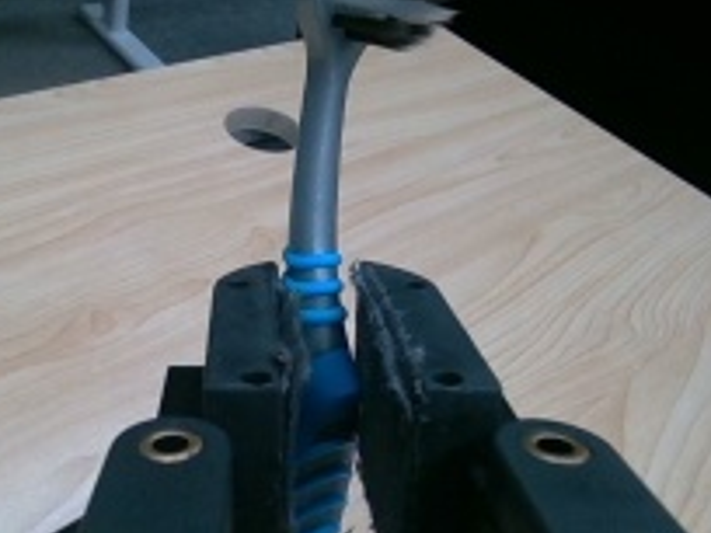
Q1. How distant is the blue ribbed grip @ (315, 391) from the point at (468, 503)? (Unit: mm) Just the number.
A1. 24

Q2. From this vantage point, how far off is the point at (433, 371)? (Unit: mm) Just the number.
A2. 82

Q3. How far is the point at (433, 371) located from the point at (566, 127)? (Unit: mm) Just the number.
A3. 530

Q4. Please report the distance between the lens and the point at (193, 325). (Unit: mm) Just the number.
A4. 332

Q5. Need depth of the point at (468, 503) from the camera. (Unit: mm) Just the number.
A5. 81

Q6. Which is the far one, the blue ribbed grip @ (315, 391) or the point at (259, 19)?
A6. point at (259, 19)

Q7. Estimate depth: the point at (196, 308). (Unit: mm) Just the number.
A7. 340

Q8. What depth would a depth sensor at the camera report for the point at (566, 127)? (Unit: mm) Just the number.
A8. 580

